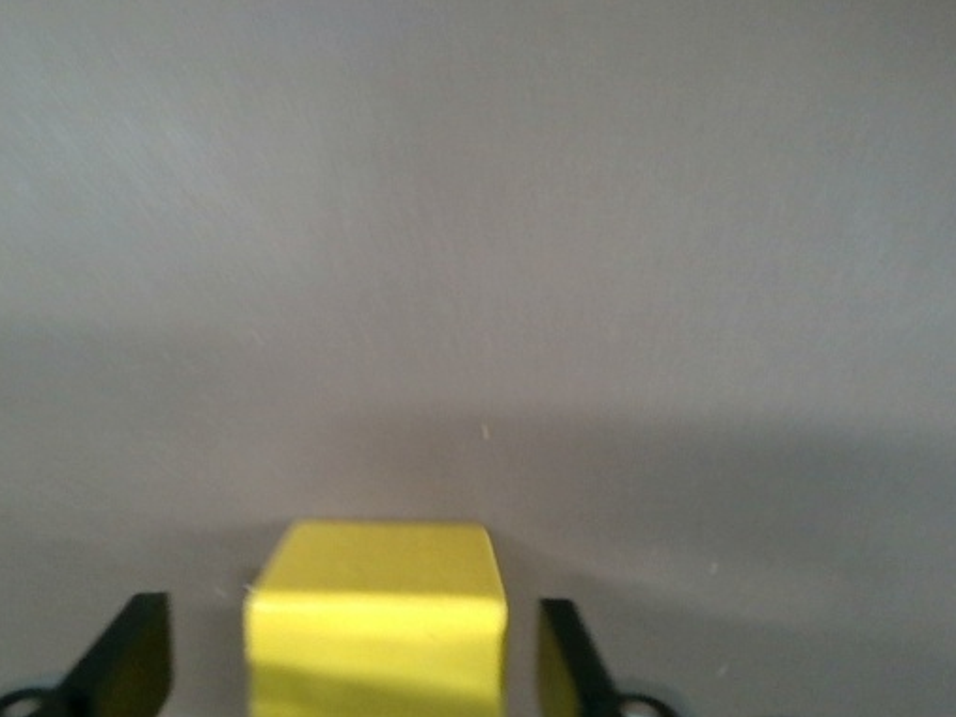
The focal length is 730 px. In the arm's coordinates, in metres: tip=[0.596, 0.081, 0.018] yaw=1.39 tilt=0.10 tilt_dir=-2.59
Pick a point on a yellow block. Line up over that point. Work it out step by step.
Yellow block: pixel (375, 661)
Where the gripper would land: (359, 625)
Error right in the picture ≈ 0.006 m
Error up in the picture ≈ 0.004 m
Picture right, in the arm's axes = (cos(yaw), sin(yaw)) = (cos(1.39), sin(1.39)) = (0.180, 0.984)
Picture up, in the arm's axes = (-sin(yaw), cos(yaw)) = (-0.984, 0.180)
Move = error right × picture right + error up × picture up = 0.006 × (0.180, 0.984) + 0.004 × (-0.984, 0.180) = (-0.003, 0.007) m
Target = tip + move = (0.596, 0.081) + (-0.003, 0.007) = (0.593, 0.088) m
Length of the move = √((-0.003)² + 0.007²) = 0.008 m
Already lined up (within 0.02 m)? 0.008 < 0.02, so yes
